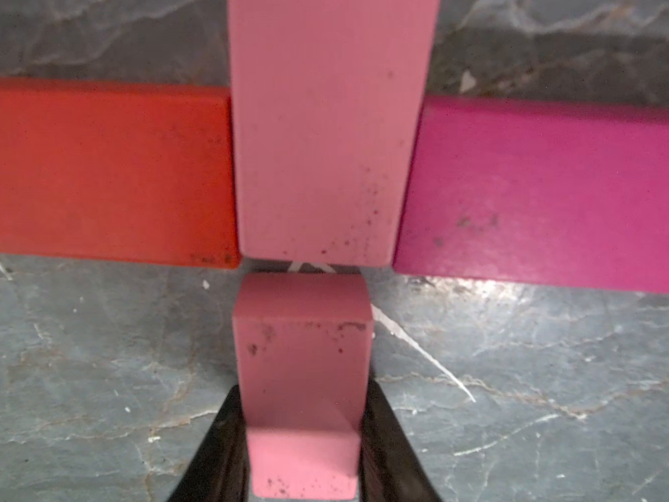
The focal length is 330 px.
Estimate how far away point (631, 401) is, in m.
0.09
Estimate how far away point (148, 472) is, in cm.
11.8
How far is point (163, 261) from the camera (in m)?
0.06
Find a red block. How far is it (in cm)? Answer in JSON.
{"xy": [60, 169], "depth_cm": 5.6}
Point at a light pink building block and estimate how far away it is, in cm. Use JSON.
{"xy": [300, 356], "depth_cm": 6.9}
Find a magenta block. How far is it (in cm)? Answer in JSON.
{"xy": [578, 197], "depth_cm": 5.3}
